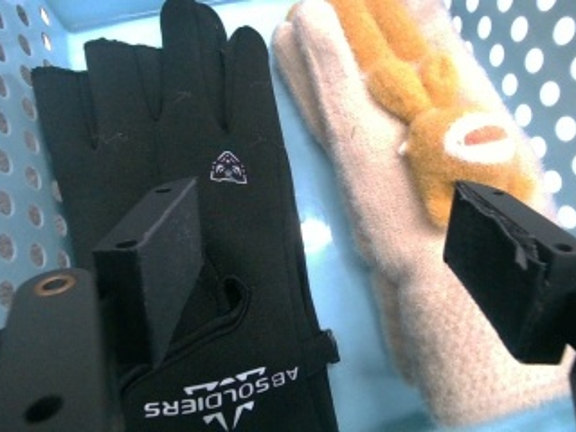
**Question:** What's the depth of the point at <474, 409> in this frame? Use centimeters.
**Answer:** 12.0 centimeters

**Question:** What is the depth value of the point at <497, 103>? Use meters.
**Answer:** 0.153 meters

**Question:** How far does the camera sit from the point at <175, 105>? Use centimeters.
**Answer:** 15.2 centimeters

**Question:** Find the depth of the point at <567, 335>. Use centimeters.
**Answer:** 7.0 centimeters

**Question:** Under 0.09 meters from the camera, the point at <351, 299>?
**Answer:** no

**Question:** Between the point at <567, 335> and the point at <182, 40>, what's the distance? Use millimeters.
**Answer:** 168 millimeters

